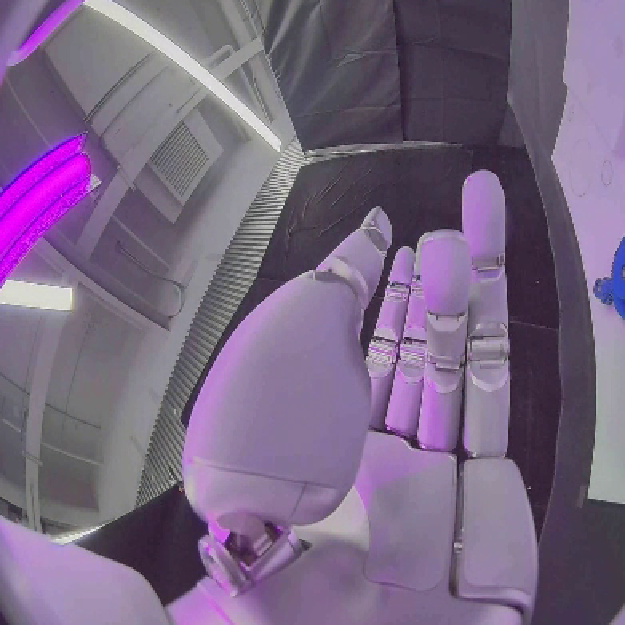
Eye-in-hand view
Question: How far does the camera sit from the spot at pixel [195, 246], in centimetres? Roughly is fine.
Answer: 148 cm

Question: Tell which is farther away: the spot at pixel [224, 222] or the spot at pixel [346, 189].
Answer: The spot at pixel [224, 222]

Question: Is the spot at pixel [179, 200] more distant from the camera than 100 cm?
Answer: Yes

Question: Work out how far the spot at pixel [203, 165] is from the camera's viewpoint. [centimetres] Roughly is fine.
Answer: 156 cm

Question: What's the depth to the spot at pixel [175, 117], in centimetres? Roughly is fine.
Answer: 115 cm

